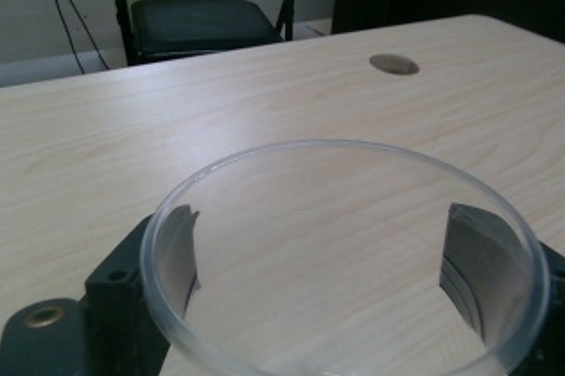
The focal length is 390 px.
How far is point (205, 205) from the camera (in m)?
0.11
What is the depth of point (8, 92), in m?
0.28
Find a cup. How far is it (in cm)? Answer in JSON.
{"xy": [302, 303], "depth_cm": 17.3}
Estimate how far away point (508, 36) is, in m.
0.47
